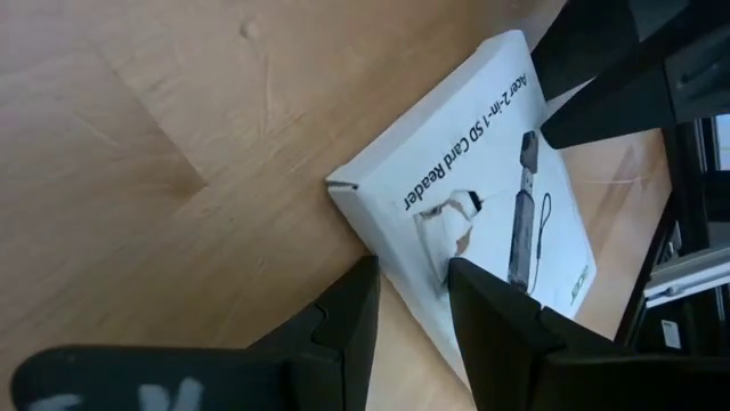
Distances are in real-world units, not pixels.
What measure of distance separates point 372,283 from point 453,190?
0.040 metres

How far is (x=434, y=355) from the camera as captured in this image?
0.126 meters

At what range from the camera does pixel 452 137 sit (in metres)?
0.108

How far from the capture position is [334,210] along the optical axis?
0.098 m

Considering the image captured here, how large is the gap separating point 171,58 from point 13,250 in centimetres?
4.3

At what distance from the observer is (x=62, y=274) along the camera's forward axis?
6.3 centimetres

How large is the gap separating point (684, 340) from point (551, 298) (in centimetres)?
40.1

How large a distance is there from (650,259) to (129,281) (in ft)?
1.143

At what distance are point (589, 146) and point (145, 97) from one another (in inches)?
8.21

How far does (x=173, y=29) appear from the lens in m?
0.072

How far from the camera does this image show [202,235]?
0.254 feet

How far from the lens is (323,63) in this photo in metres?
0.094

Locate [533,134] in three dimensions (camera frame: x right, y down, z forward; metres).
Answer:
(0.060, -0.028, 0.135)

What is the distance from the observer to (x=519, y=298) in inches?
3.02

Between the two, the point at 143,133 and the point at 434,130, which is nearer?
the point at 143,133

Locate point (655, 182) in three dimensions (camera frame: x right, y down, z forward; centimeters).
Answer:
(22.0, -2.1, 28.0)

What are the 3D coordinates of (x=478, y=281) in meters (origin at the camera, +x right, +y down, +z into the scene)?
(0.026, 0.017, 0.086)

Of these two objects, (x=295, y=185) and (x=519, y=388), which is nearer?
(x=519, y=388)

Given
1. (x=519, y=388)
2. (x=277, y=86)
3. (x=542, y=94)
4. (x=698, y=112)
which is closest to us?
(x=519, y=388)

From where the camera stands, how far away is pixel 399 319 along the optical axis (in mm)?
115

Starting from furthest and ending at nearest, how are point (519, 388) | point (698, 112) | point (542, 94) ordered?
1. point (542, 94)
2. point (698, 112)
3. point (519, 388)

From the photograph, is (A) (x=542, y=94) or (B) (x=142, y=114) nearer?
(B) (x=142, y=114)

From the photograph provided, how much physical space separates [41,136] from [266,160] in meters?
0.039
